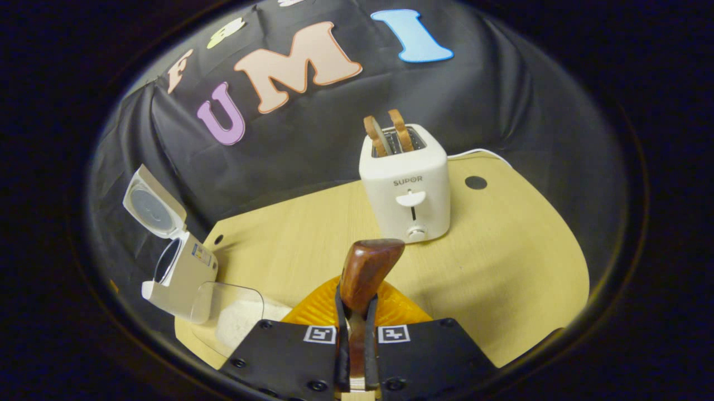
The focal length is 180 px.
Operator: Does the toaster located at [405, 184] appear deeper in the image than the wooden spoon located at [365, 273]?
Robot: Yes.
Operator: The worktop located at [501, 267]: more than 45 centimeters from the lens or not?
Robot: No.
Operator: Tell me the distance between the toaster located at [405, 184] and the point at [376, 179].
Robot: 3.7 centimeters.
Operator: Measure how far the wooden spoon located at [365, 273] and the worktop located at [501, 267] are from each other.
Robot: 26.0 centimeters.
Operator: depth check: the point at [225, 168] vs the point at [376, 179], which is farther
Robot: The point at [225, 168].
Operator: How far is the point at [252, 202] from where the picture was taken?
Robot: 75.4 centimeters.
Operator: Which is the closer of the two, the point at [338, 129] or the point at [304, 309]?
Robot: The point at [304, 309].
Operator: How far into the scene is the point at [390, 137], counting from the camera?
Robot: 32.4 centimeters.
